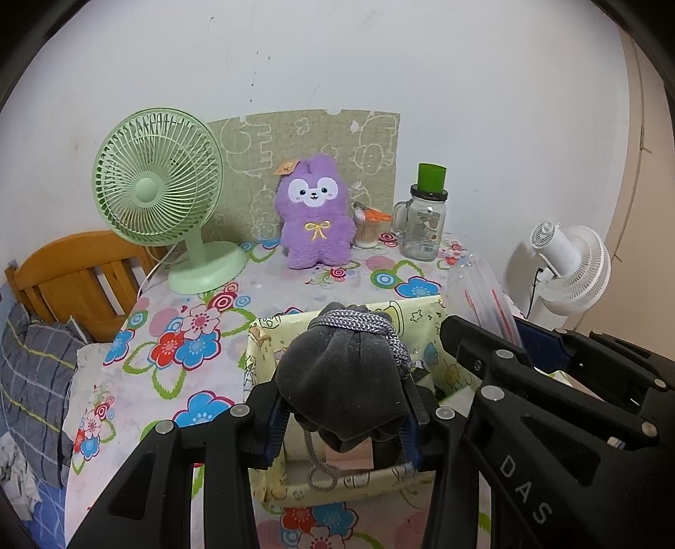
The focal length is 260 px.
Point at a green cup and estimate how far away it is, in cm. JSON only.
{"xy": [431, 179], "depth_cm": 40.4}
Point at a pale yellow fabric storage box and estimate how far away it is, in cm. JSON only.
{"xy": [262, 338], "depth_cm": 22.0}
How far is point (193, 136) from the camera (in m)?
0.248
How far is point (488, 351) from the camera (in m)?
0.093
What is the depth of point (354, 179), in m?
0.518
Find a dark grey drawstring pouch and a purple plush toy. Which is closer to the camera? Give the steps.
Dark grey drawstring pouch: at (344, 380), depth ≈ 8.6 cm
Purple plush toy: at (314, 213), depth ≈ 43.3 cm
Compare the depths: 8.6 < 43.3
Closer: dark grey drawstring pouch
